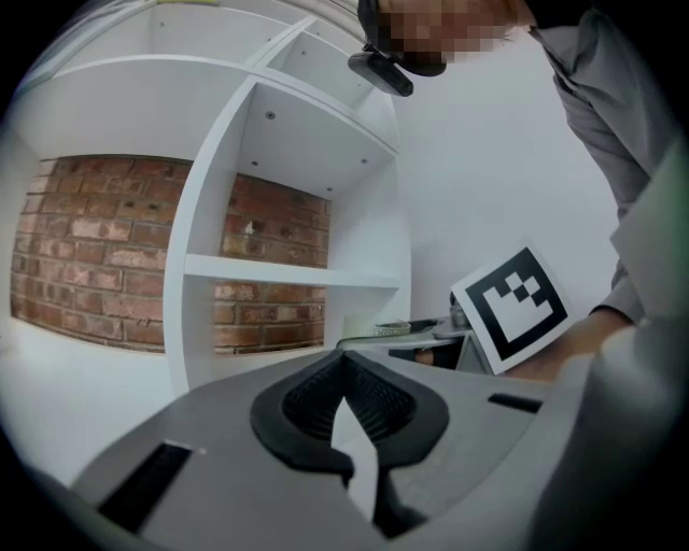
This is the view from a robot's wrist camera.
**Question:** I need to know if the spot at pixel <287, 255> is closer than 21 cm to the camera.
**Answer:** No.

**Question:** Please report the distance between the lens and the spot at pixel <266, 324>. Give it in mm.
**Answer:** 385 mm.

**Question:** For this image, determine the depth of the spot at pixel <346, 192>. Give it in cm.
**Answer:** 38.9 cm.

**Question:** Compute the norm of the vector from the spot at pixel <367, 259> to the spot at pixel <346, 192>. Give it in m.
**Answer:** 0.206 m.

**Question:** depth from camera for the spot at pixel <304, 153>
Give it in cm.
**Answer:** 26.0 cm.

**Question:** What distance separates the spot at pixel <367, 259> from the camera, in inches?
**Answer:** 12.0 in.

